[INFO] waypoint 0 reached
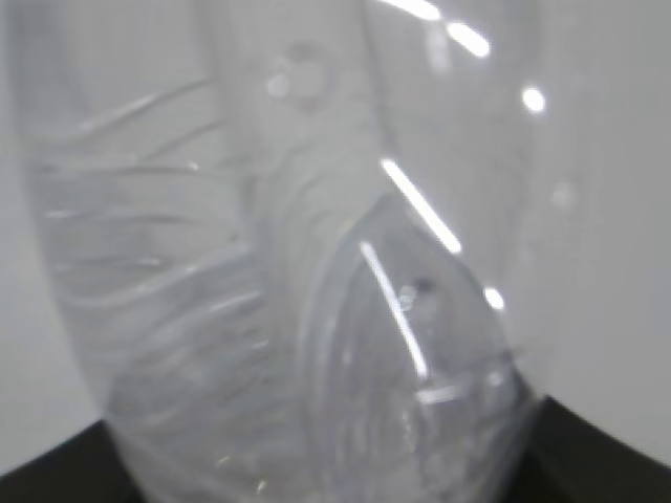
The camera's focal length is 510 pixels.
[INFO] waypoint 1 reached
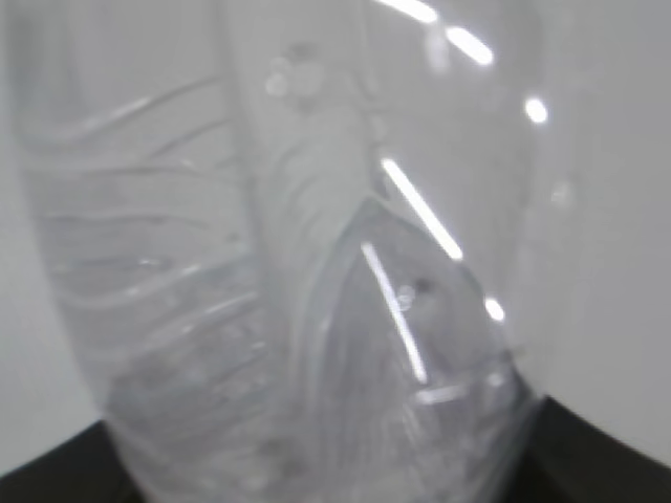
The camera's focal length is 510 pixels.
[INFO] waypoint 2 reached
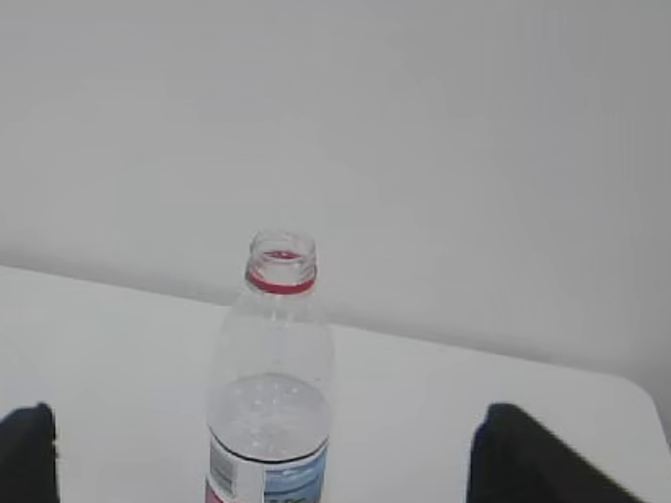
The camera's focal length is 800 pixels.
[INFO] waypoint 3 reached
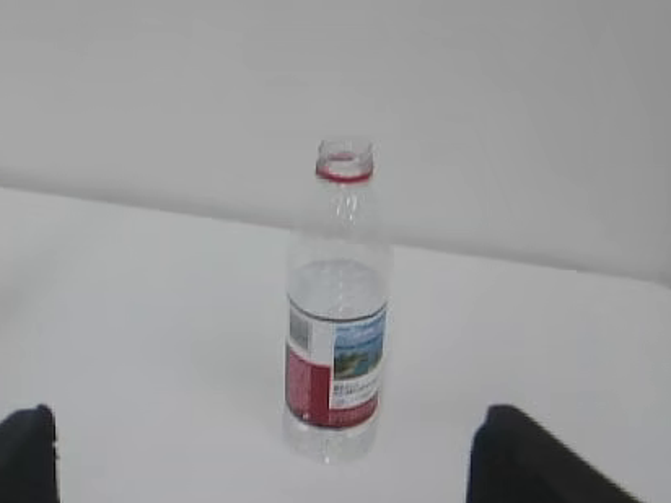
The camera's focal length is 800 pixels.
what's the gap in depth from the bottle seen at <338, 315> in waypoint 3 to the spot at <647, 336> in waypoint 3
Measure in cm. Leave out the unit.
20.8
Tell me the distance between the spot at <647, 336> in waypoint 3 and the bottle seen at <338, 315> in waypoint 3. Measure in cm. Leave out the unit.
32.5
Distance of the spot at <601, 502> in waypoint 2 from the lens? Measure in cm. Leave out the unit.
9.0
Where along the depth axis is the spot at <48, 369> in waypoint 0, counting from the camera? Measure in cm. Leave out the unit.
29.0
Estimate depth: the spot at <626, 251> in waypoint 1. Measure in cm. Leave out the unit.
29.6
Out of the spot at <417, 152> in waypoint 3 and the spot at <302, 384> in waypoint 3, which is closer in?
spot at <302, 384> in waypoint 3
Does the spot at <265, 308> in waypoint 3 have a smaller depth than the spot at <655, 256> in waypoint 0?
No.
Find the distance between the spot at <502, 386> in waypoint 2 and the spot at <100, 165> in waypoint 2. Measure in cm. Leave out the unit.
36.8
